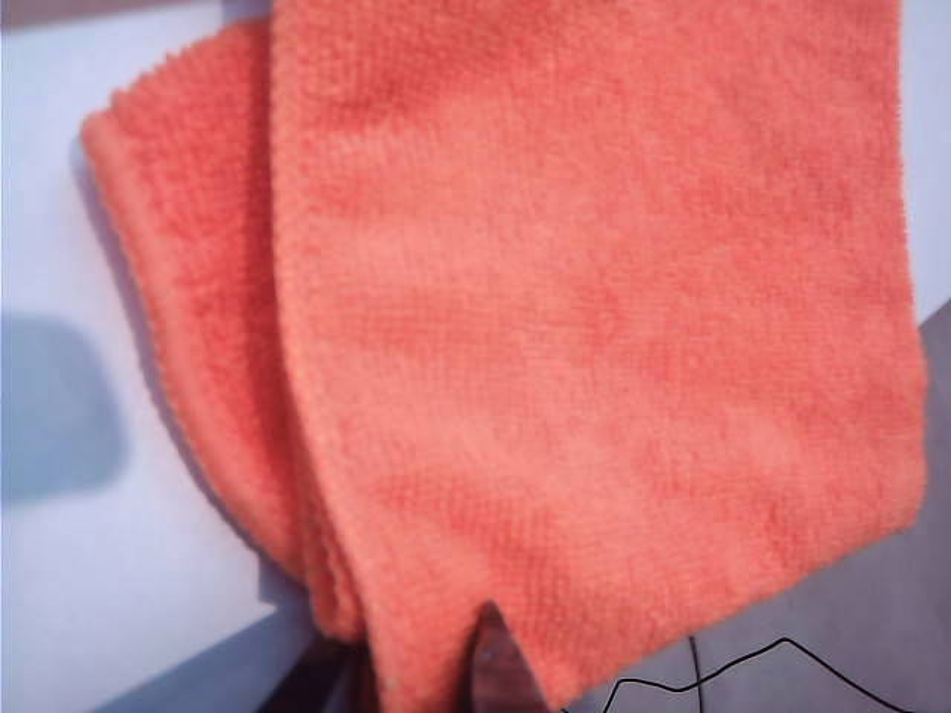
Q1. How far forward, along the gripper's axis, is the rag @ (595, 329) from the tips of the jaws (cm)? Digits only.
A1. 5.0

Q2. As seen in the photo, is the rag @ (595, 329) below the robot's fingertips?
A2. no

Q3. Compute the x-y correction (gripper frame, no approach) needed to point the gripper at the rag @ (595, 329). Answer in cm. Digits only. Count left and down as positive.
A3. (-2.9, -2.2)

